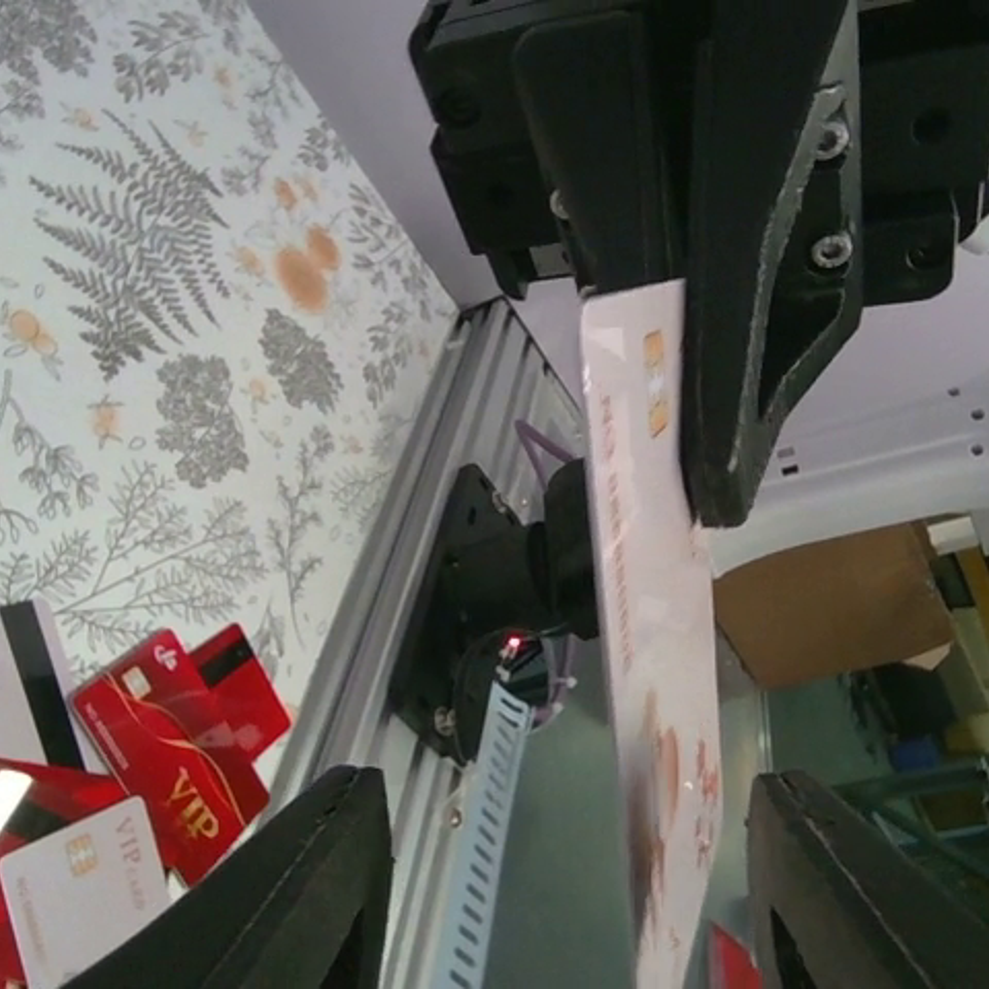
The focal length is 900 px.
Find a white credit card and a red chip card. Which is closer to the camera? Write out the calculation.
White credit card: at (81, 880), depth ≈ 29.2 cm
Red chip card: at (149, 705), depth ≈ 33.6 cm
Depths: 29.2 < 33.6
Answer: white credit card
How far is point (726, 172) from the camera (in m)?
0.12
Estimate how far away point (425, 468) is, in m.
0.57
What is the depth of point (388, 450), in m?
0.54
